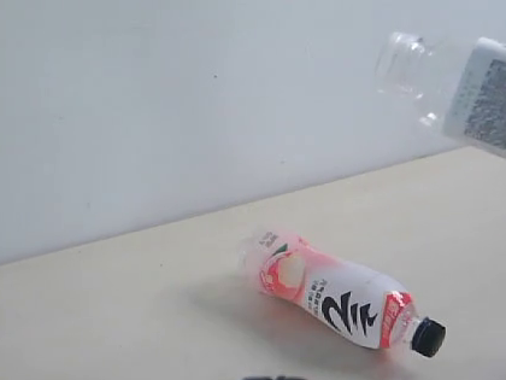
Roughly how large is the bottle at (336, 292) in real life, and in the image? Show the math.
Physical size ≈ 20.7 cm
Edges: (244, 246), (440, 344)
Size in pixels = √((440 − 244)² + (344 − 246)²) = 219 px
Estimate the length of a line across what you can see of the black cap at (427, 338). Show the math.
Physical size ≈ 2.9 cm
Edges: (420, 353), (436, 322)
Size in pixels = √((436 − 420)² + (353 − 322)²) = 35 px
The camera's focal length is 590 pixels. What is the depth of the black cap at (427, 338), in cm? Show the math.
Distance from the camera = focal length × physical size / size in pixels = 590 × 2.9 / 35 = 48.9 cm
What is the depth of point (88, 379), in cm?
49.7
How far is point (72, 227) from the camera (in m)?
0.649
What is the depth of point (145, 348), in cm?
52.8
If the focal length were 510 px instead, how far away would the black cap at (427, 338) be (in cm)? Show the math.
Distance from the camera = focal length × physical size / size in pixels = 510 × 2.9 / 35 = 42.3 cm
